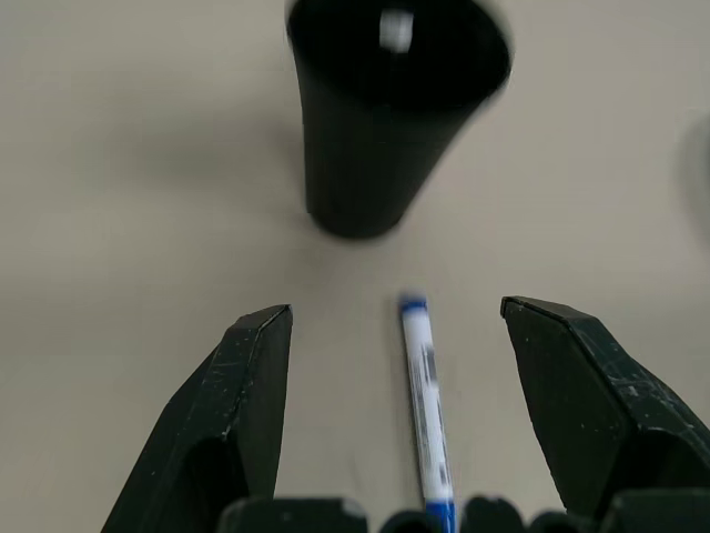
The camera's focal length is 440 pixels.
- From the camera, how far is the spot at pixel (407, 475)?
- 21.3 centimetres.
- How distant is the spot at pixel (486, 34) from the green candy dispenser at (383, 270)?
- No green candy dispenser in view, so I can't say.
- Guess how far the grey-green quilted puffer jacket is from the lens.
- I don't see a grey-green quilted puffer jacket.
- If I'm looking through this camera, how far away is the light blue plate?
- There isn't a light blue plate in this view.
